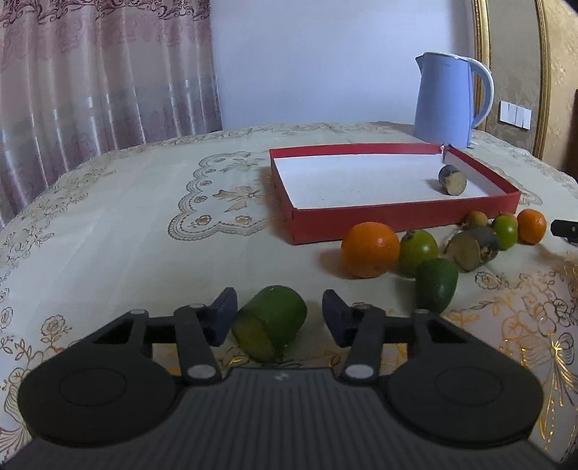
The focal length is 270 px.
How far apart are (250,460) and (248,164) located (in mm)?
416

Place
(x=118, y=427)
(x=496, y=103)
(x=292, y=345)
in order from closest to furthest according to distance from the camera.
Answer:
(x=118, y=427) < (x=292, y=345) < (x=496, y=103)

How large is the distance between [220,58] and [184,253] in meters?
1.279

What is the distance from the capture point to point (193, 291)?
0.626 ft

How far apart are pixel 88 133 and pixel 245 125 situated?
0.804m

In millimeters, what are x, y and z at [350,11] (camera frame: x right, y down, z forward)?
(298, -947, 858)

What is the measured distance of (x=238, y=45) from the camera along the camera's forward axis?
3.537ft

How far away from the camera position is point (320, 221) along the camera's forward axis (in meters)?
0.223

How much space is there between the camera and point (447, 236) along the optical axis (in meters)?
0.232

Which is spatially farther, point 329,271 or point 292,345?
point 329,271

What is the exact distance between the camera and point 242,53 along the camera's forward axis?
1097 mm

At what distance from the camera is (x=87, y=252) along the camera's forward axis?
23.7cm

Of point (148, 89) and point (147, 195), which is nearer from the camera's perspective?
point (147, 195)

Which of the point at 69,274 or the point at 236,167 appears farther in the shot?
the point at 236,167

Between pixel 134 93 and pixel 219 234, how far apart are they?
874mm

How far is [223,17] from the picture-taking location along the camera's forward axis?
1001 millimetres

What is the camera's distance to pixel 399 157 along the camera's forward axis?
396mm

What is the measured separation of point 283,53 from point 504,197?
1.156 metres

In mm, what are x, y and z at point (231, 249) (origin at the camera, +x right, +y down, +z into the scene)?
(-45, 18, 235)

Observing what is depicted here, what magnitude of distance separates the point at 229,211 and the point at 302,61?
107.7cm

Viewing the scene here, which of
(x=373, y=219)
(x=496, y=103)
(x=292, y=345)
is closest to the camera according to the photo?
(x=292, y=345)

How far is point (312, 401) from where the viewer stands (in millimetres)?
50

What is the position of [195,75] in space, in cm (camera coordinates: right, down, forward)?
(-42.8, -76.5, 113.2)
